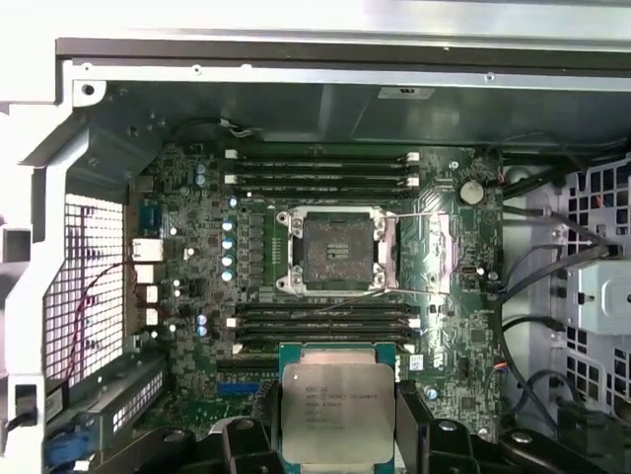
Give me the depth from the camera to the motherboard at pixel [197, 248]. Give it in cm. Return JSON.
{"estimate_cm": 32.8}
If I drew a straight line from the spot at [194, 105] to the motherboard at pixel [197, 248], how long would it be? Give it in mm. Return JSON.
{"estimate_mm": 132}
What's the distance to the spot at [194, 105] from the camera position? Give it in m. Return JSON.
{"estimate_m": 0.232}
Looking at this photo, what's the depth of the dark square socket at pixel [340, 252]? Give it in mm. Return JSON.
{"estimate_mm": 330}
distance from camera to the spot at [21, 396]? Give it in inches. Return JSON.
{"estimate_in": 7.0}
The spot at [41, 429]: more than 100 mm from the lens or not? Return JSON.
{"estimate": true}
